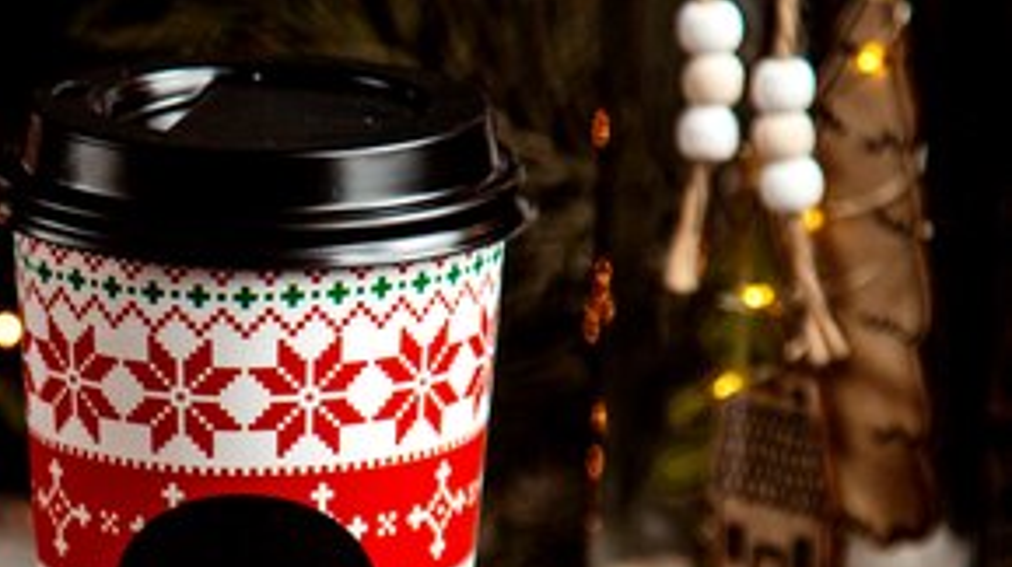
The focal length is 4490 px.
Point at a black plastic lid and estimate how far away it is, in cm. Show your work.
Location: (260, 162)
Edges: (8, 169), (513, 169)
Span in the image = 513 - 8 = 505 px
Real span ~ 8.7 cm
Distance = focal length * real span / span in the image = 4490 * 8.7 / 505 = 77.4 cm
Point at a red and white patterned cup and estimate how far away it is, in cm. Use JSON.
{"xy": [253, 439], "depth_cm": 78.3}
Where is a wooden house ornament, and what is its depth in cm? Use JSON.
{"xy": [775, 505], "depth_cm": 91.1}
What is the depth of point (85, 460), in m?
0.799
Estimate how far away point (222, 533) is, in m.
0.790
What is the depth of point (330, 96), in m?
0.811
